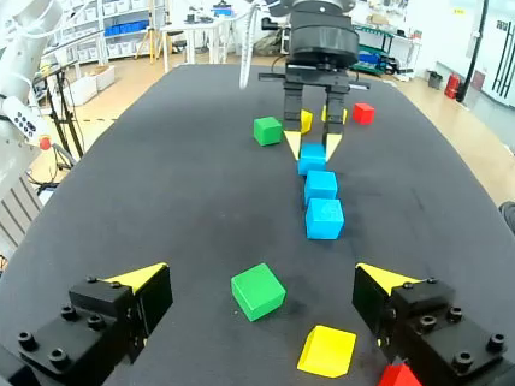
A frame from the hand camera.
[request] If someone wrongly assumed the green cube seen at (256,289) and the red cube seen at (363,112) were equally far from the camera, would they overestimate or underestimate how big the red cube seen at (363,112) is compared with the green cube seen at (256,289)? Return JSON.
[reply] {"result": "underestimate"}
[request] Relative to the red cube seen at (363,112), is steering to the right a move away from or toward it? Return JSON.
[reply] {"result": "toward"}
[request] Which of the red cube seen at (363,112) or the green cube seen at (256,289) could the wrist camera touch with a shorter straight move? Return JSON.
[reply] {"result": "the green cube"}
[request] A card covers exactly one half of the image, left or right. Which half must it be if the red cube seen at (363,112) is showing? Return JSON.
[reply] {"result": "left"}
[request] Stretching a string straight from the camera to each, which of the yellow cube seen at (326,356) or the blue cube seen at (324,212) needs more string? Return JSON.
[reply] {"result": "the blue cube"}
